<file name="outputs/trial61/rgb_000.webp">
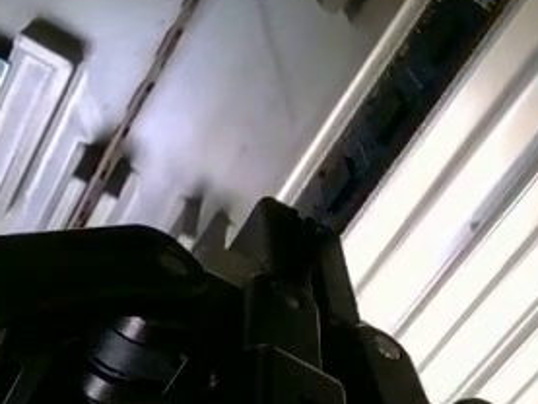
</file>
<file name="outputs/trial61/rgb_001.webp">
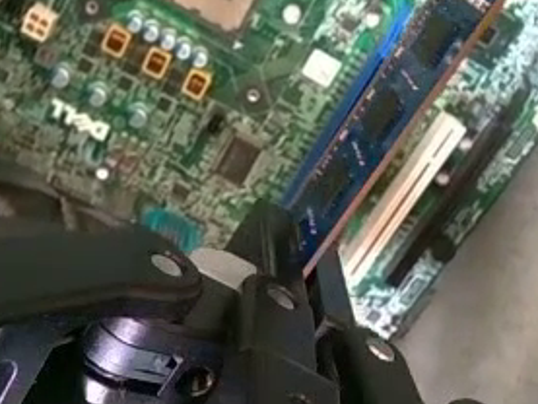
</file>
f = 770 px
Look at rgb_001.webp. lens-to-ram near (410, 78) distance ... 14.2 cm.
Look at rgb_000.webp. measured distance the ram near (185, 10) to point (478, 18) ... 11.5 cm.
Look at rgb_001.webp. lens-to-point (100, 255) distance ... 10.7 cm.
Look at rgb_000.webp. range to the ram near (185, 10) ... 22.5 cm.
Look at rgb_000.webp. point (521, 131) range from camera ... 24.8 cm.
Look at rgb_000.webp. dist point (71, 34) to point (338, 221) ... 11.8 cm.
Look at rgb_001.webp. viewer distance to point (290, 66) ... 33.2 cm.
